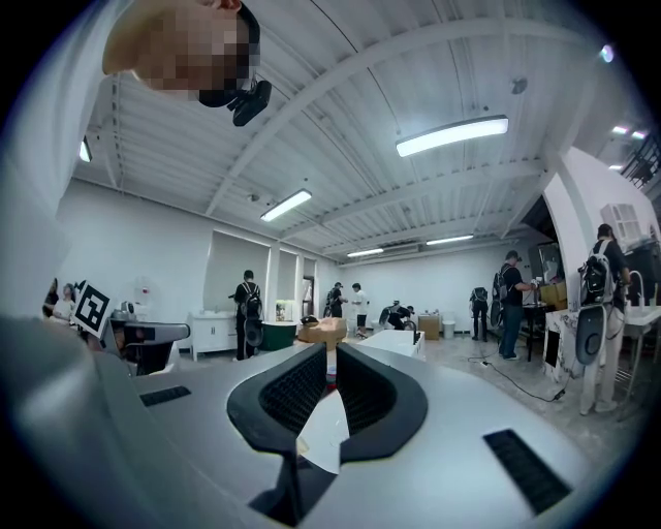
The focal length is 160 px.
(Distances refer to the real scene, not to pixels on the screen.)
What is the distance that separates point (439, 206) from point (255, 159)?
3274 millimetres

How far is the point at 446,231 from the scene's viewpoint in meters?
3.227

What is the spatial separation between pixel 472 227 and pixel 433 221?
947 millimetres

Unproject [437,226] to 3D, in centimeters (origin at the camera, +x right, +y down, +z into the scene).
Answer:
(249.3, -92.7, 328.7)

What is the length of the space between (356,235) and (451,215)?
7.811 feet

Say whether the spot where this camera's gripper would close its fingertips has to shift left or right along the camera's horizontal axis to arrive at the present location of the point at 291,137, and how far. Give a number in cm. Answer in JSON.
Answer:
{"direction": "left", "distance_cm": 46.4}

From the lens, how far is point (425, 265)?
434.8 cm

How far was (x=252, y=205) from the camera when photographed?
2.698m

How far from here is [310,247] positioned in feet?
15.393

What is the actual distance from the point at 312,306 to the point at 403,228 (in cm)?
353.6

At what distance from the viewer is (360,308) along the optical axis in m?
4.050

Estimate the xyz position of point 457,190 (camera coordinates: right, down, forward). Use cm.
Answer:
(213.4, -129.4, 212.7)

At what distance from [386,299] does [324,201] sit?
11.761 ft

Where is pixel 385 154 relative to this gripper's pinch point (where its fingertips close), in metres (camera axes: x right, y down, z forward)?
(0.663, -1.448, 1.558)

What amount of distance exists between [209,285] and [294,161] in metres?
2.864

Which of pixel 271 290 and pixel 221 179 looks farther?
pixel 271 290

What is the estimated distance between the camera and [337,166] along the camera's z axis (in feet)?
6.274

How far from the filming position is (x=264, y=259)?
3.848 meters

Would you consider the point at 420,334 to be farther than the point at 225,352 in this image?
No

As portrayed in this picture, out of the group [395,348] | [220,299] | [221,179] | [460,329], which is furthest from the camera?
[460,329]

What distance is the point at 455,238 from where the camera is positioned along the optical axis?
3.164 meters

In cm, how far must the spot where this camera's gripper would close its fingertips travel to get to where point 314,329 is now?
364.6

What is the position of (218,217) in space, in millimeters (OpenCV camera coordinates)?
(-2374, -989, 2719)

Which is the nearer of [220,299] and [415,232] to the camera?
[220,299]

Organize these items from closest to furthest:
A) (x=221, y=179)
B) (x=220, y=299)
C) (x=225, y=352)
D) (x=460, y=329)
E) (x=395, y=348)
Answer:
(x=395, y=348)
(x=221, y=179)
(x=225, y=352)
(x=220, y=299)
(x=460, y=329)

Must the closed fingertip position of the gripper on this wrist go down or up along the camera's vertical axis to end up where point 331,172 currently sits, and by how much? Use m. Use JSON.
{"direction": "up", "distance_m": 1.369}

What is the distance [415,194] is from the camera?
2.113m
